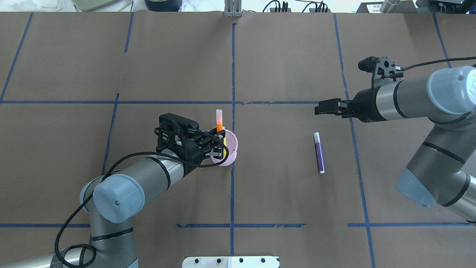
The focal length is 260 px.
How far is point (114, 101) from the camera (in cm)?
89.3
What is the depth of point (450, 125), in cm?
46.1
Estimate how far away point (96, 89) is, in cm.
90.7
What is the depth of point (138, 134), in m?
0.854
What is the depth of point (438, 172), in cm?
47.3
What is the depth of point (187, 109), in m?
0.890
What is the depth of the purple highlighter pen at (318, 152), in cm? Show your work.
Opposite edges: (315, 131), (322, 173)
Physical size ≈ 13.8 cm
Apparent size = √((322 − 315)² + (173 − 131)²) = 43 px
Depth = focal length × physical size / apparent size = 260 × 13.8 / 43 = 83.4 cm
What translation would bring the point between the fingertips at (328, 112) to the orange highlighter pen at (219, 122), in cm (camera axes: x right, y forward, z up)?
-29.3, -3.5, -2.8
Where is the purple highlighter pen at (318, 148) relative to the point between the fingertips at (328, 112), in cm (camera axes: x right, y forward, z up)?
1.2, 13.1, -10.5
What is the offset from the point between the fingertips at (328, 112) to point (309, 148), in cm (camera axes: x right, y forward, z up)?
-1.4, 14.3, -10.4
